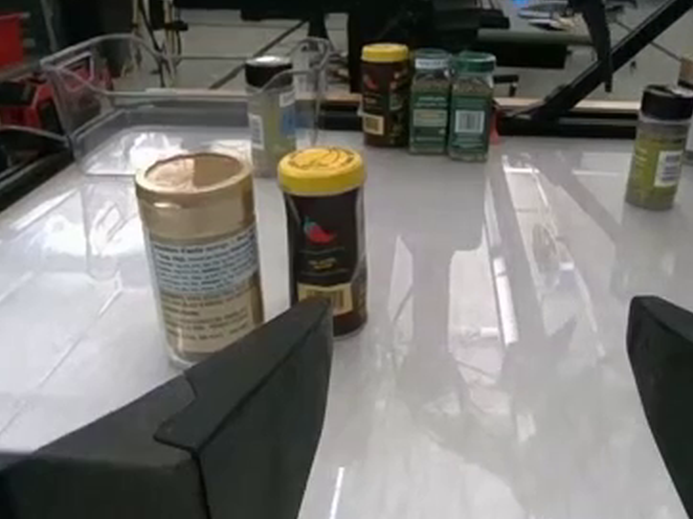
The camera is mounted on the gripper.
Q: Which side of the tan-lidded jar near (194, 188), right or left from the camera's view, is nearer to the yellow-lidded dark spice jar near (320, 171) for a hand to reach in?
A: right
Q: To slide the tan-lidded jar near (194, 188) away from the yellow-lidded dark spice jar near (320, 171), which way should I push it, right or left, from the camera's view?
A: left
